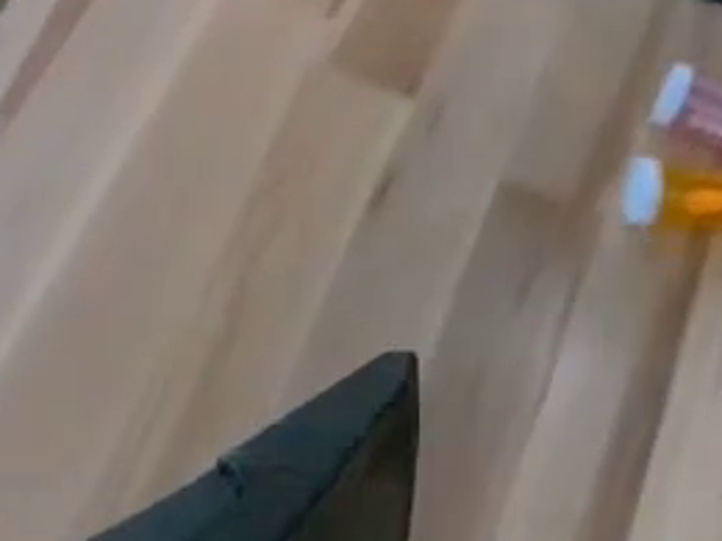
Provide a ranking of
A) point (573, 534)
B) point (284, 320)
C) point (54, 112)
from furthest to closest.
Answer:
1. point (54, 112)
2. point (284, 320)
3. point (573, 534)

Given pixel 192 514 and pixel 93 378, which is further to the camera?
pixel 93 378

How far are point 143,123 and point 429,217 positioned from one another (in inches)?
4.53

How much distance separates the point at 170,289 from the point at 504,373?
12.5 cm

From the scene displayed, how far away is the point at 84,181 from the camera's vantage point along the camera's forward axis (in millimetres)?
358

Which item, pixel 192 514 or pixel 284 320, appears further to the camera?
pixel 284 320

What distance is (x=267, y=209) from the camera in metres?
0.353

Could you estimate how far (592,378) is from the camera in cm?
33.0

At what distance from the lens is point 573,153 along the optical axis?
357 millimetres

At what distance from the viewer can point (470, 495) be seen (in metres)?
0.320

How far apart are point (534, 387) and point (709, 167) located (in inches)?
4.70

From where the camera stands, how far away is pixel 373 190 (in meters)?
0.354

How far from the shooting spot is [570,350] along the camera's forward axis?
33.3cm

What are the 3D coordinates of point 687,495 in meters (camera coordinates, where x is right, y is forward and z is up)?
(0.119, 0.316, -0.083)

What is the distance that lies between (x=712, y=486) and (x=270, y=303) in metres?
0.176

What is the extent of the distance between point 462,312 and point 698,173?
109mm

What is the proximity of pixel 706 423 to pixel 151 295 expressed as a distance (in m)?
0.210

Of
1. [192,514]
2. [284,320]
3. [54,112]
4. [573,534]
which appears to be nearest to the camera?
[192,514]

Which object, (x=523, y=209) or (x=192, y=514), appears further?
(x=523, y=209)

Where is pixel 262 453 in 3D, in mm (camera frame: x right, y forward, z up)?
(-8, 80, -16)

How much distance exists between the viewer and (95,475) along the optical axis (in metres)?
0.327

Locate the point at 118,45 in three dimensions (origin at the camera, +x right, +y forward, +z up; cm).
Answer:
(-9.3, 37.6, 8.9)

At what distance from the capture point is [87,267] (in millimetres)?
348
